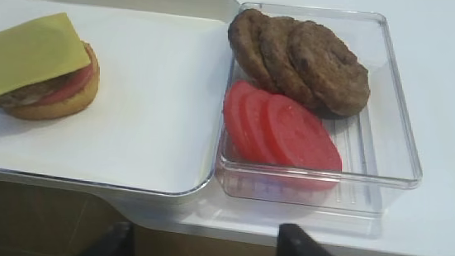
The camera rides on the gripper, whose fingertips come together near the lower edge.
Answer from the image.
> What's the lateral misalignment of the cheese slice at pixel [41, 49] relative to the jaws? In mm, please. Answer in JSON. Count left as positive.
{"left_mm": 133}
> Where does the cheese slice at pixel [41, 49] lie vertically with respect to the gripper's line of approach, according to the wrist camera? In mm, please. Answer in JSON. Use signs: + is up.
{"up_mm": 37}
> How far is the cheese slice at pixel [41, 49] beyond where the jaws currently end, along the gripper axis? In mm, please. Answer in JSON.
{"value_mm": 240}
